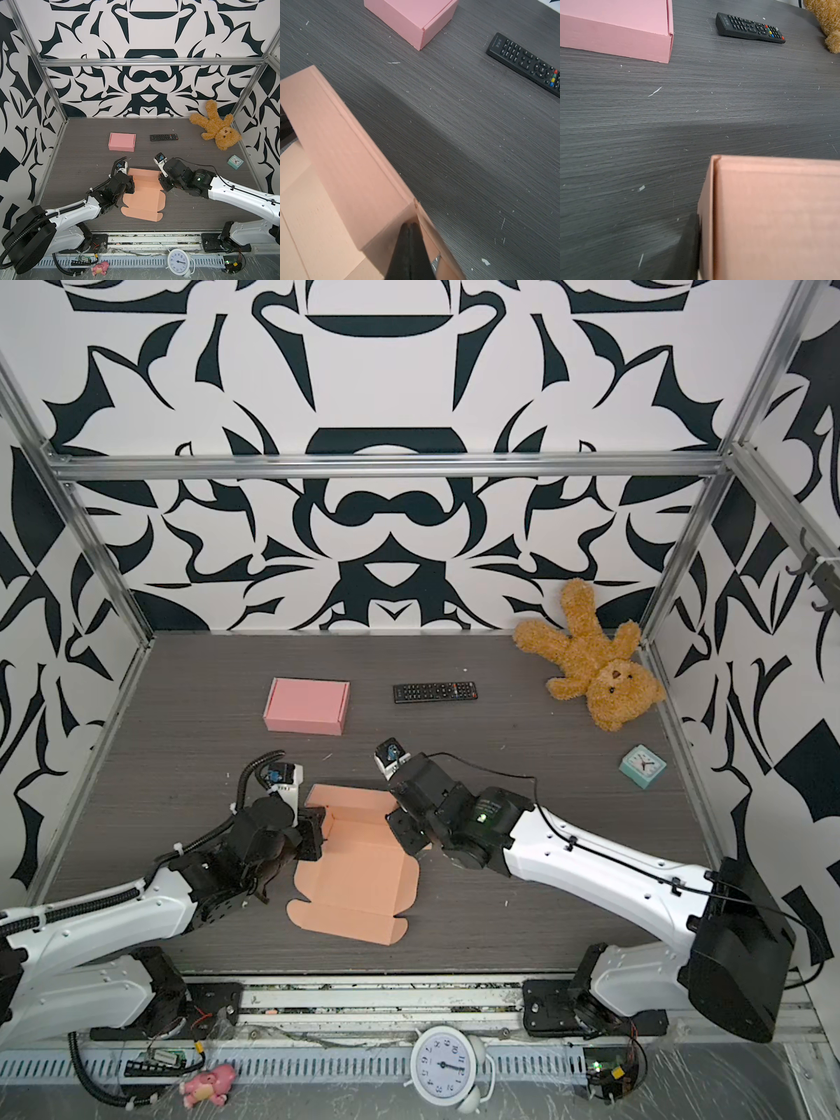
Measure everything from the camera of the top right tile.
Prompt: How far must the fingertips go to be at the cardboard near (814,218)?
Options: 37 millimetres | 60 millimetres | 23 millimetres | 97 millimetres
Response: 60 millimetres

